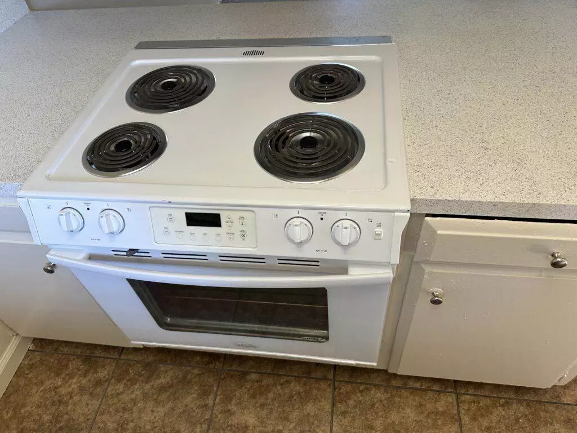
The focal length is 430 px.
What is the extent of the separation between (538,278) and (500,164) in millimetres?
255

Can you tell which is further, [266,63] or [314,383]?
[314,383]

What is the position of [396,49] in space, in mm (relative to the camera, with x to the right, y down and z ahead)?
(272, -419, 1083)

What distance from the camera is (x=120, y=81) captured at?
1.06 meters

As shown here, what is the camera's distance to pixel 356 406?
136 cm

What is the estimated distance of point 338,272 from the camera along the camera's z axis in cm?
84

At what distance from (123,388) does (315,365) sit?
0.65 meters

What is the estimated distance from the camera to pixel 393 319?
3.47ft

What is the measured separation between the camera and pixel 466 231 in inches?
30.8

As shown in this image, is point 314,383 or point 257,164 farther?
point 314,383

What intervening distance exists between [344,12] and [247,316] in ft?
2.98

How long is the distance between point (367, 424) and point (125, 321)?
788 mm

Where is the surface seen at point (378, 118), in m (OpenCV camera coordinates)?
(0.18, -0.20, 0.88)

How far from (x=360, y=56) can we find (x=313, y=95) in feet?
0.67

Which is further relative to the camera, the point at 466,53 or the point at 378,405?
the point at 378,405

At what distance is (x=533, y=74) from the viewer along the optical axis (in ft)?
3.21

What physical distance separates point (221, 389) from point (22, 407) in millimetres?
654

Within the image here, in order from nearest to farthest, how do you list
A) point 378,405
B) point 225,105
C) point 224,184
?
point 224,184
point 225,105
point 378,405

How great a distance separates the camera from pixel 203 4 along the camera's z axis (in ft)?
4.52

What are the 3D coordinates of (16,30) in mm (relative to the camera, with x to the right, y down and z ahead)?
(-847, -577, 1337)

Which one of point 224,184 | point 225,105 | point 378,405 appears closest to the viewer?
point 224,184

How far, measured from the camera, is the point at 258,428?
52.5 inches

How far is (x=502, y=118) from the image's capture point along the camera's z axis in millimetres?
874
